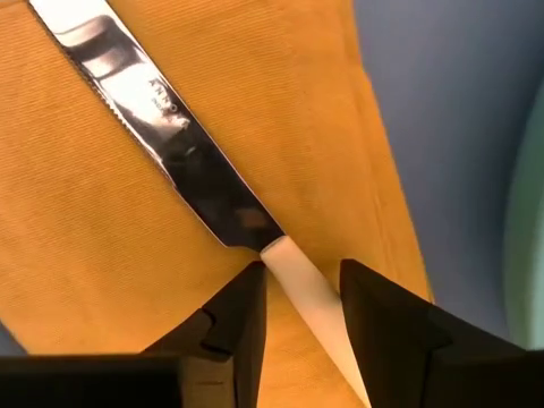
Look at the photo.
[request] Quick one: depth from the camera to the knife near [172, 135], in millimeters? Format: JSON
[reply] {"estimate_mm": 97}
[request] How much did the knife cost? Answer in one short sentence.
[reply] The photo doesn't show what the knife cost, so I can't tell.
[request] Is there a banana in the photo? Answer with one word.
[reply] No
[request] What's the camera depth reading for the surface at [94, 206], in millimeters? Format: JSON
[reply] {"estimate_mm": 100}
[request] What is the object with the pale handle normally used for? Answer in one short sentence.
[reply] It is normally used for cutting food.
